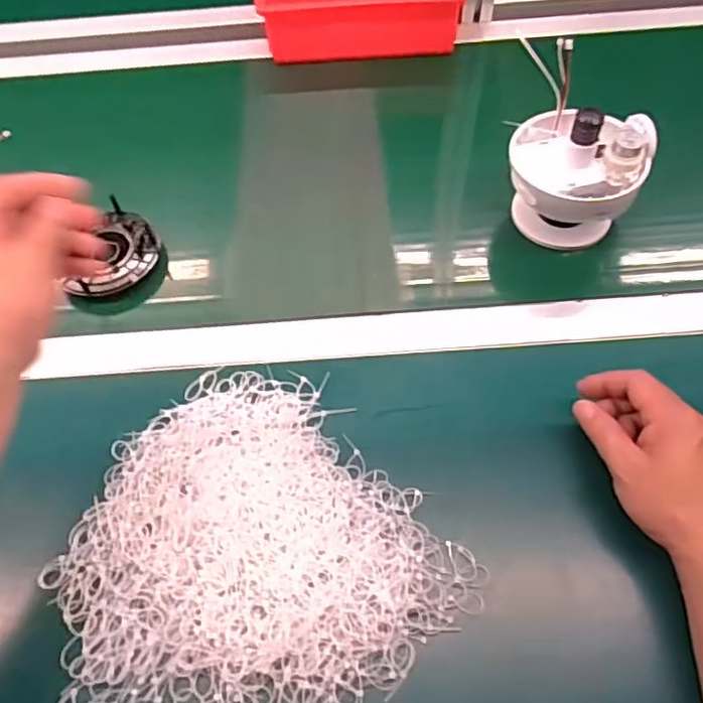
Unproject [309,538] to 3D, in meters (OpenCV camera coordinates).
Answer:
(-0.028, 0.127, 0.419)

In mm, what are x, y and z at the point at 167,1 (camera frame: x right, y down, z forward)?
(-307, -585, 1032)

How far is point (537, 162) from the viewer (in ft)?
1.760

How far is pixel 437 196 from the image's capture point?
1.017 metres

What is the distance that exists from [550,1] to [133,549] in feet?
2.506

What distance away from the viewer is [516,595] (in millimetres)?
418

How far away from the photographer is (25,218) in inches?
15.23

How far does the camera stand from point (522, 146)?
0.547 meters

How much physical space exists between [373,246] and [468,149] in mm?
421

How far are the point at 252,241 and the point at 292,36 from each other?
280 millimetres

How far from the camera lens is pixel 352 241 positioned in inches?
23.34

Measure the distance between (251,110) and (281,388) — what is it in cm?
36.6

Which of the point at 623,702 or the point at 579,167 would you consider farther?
the point at 579,167

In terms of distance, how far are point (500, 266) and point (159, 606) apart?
1.395ft

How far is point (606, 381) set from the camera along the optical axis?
17.42 inches

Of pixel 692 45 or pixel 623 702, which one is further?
pixel 692 45

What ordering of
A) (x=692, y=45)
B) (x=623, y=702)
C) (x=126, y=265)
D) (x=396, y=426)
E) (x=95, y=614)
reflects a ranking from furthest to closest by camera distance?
(x=692, y=45)
(x=126, y=265)
(x=396, y=426)
(x=95, y=614)
(x=623, y=702)

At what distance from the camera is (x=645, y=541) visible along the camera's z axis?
407 millimetres

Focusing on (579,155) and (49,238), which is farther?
(579,155)

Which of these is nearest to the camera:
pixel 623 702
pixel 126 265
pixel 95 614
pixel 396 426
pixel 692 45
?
pixel 623 702

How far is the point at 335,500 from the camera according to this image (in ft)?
1.443

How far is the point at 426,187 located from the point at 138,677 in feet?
2.715

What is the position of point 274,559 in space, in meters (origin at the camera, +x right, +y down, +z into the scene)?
(-0.051, 0.139, 0.411)
